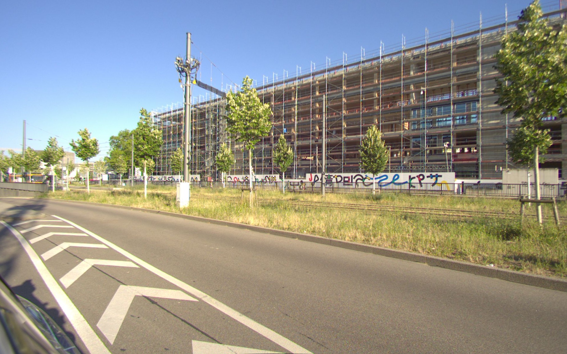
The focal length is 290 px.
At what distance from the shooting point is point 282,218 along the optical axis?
995 cm

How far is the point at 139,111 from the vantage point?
791 inches

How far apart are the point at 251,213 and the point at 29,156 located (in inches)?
1640

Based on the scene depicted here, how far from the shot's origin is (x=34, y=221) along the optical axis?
10982 millimetres

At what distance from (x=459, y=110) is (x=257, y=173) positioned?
1475 inches

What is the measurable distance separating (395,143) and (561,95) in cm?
4422

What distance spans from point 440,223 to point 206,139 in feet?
222

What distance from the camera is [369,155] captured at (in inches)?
994

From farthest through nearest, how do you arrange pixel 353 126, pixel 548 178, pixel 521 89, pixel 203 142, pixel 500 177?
pixel 203 142 → pixel 353 126 → pixel 500 177 → pixel 548 178 → pixel 521 89

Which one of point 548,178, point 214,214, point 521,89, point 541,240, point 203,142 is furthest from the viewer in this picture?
point 203,142

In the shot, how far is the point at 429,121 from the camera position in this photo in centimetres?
4177

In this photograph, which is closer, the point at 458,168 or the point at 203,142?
the point at 458,168

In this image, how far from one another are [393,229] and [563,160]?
118 feet

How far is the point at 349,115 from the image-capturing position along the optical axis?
47.0 meters

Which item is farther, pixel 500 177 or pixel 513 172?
pixel 500 177

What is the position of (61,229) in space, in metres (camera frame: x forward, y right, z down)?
(9.04, -6.68, 1.60)

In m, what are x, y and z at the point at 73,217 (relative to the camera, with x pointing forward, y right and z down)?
(12.19, -8.52, 1.66)

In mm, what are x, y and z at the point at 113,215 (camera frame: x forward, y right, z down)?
(12637, -7115, 1658)

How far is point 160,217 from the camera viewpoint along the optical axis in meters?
12.0

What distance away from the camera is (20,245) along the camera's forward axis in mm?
6888

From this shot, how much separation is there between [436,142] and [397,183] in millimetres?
13545

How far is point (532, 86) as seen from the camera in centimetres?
731
